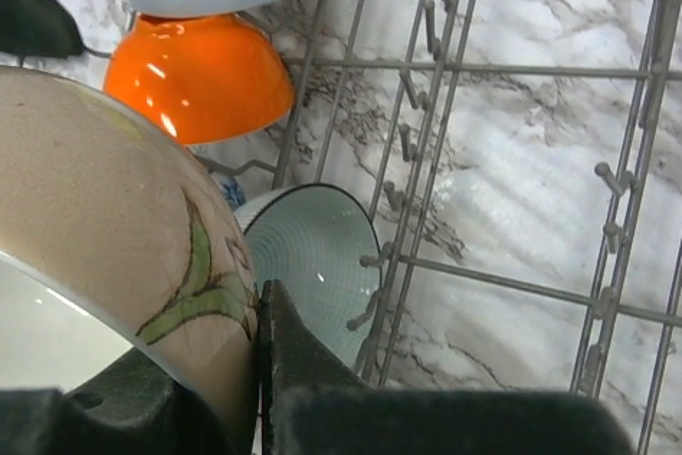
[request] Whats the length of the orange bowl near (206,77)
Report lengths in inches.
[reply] 4.2in.
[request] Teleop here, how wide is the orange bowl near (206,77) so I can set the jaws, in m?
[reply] 0.069m.
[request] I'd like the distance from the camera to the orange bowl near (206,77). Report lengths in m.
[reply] 0.300m.
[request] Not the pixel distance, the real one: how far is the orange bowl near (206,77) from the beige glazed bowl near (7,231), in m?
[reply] 0.240m.
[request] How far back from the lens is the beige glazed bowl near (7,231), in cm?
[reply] 7.2cm.
